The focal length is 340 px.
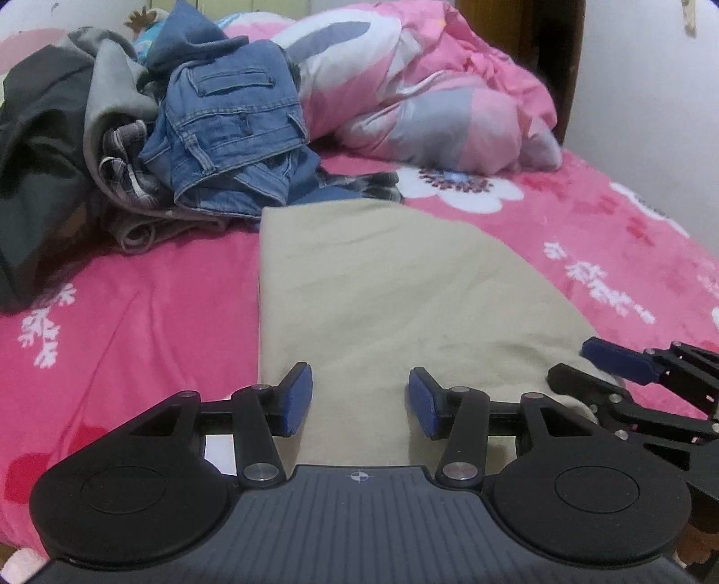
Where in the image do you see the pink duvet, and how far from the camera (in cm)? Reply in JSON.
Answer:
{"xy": [431, 89], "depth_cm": 56.3}

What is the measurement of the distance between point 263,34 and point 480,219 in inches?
23.50

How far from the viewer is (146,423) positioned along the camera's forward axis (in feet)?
0.236

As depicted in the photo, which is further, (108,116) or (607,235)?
(607,235)

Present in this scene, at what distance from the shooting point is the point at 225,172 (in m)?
0.343

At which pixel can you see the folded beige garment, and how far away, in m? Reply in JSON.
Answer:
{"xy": [387, 292], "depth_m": 0.200}

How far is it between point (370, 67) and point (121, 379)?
1.863 feet

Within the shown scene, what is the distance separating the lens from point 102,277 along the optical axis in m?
0.287

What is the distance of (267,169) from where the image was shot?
0.379 meters

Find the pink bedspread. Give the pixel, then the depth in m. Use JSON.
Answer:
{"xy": [126, 314], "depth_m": 0.248}

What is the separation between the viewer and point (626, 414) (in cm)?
11.0

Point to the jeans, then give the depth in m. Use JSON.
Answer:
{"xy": [229, 131], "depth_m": 0.341}

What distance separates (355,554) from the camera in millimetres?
40

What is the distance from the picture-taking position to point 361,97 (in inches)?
20.16

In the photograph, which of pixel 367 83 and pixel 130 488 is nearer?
pixel 130 488

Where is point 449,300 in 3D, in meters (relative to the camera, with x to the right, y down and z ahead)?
(0.054, 0.003, 0.199)

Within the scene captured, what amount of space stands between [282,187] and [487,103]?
40.3 centimetres

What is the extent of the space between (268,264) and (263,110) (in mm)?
283

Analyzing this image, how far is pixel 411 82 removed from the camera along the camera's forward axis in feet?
1.831

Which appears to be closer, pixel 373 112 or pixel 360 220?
pixel 360 220

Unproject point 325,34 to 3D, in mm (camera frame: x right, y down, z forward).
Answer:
(-61, -454, 454)
